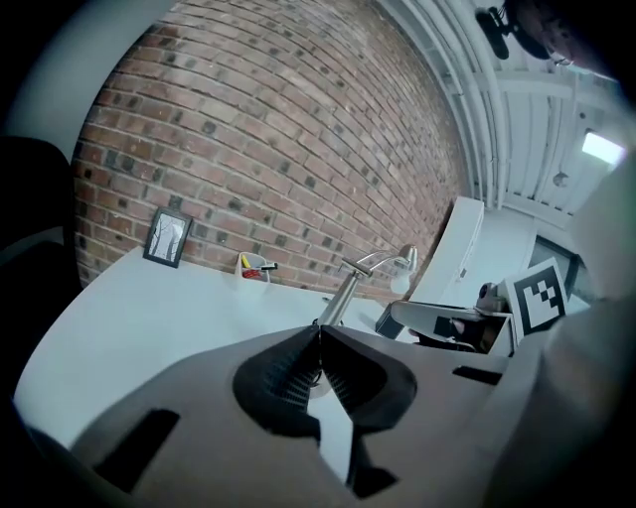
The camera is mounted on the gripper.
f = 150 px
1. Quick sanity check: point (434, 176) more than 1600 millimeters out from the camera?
Nope.
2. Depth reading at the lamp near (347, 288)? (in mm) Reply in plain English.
Roughly 218 millimeters.
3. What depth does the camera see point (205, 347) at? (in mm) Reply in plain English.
That's 209 millimeters.
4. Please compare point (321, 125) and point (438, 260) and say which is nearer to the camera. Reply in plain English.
Point (321, 125) is closer.
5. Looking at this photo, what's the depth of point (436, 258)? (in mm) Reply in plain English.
The depth is 1146 millimeters.
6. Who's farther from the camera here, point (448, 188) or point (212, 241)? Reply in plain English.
That's point (448, 188).
